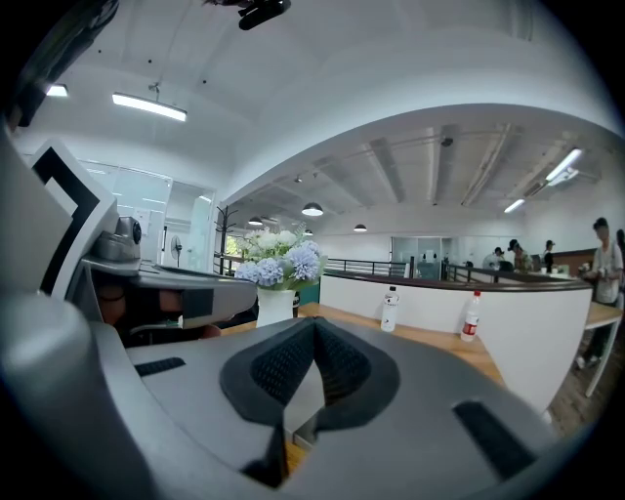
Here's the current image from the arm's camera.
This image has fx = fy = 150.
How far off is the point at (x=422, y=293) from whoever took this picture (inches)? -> 24.6 inches
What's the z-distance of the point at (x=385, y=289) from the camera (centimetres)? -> 74.6 centimetres
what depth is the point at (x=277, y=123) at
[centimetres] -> 178.8 centimetres
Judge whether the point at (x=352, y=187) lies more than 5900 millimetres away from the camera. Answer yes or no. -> no
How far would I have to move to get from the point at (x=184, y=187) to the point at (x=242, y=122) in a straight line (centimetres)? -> 188.9 centimetres
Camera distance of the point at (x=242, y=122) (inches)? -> 85.7 inches
